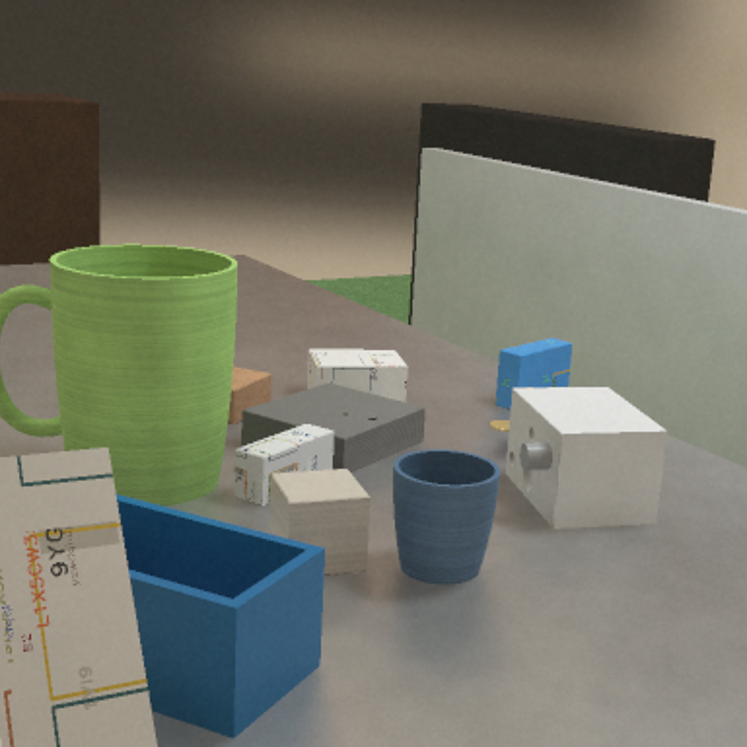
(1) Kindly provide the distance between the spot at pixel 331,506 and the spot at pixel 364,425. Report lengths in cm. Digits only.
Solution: 16
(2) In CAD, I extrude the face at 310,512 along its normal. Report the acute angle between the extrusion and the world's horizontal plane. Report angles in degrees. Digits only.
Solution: 1
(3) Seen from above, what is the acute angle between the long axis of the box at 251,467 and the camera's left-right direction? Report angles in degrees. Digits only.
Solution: 54
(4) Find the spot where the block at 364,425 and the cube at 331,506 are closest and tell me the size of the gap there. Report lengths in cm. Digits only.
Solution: 9
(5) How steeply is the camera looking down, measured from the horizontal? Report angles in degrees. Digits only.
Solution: 16
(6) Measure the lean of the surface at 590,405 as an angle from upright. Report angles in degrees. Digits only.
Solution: 90
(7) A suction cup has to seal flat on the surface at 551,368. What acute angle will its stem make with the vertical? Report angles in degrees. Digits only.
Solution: 90
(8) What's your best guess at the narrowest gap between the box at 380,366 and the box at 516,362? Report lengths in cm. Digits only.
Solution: 7
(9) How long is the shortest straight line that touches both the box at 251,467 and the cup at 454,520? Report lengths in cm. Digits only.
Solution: 9
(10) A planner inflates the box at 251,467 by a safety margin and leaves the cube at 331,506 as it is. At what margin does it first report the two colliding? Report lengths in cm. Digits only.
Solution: 5
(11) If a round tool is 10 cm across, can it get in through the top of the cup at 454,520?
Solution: no
